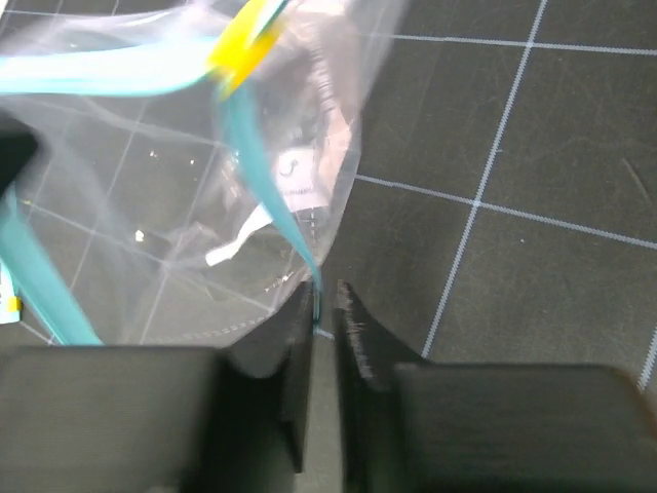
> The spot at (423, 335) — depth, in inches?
9.5 in
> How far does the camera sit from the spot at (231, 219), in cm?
31.3 cm
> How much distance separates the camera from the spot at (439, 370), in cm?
3.4 cm
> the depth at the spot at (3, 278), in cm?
39.0 cm
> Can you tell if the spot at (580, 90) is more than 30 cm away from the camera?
No
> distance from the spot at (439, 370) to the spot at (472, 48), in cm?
28.4 cm
